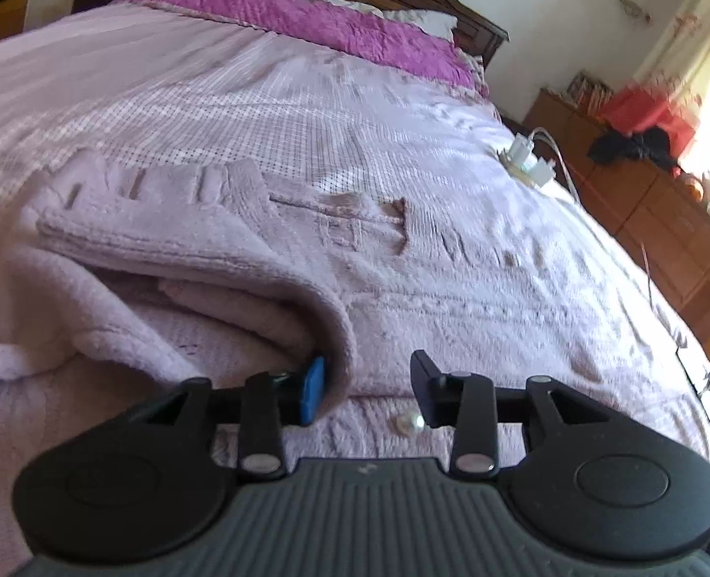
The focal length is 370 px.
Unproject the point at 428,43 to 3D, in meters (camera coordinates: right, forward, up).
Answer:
(0.357, 1.490, 1.210)

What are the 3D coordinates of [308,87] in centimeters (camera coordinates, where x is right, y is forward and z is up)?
(-9.0, 60.1, 37.2)

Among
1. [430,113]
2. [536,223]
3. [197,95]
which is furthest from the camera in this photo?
[430,113]

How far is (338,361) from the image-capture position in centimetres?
14.2

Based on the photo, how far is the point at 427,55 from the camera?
4.709 feet

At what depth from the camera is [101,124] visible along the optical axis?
253mm

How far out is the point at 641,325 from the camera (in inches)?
18.27

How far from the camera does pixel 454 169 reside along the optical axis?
1.789 feet

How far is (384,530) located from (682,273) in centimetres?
179.4

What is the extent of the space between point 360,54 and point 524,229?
1.173 metres

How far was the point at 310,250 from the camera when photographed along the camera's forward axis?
0.808 ft

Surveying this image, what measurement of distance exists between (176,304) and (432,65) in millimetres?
1716

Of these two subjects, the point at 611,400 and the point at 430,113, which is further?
the point at 430,113

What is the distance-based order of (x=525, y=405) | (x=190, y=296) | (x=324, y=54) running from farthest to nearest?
(x=324, y=54), (x=190, y=296), (x=525, y=405)

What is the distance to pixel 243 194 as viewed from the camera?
252mm

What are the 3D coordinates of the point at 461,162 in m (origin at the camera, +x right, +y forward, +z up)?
(0.189, 0.604, 0.224)

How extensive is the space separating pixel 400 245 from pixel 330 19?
4.523 feet

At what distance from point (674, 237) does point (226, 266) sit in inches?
72.44

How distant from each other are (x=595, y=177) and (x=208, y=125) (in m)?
2.020

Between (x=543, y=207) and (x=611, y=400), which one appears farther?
(x=543, y=207)

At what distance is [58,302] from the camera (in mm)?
100

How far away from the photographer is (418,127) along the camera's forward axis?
0.696m
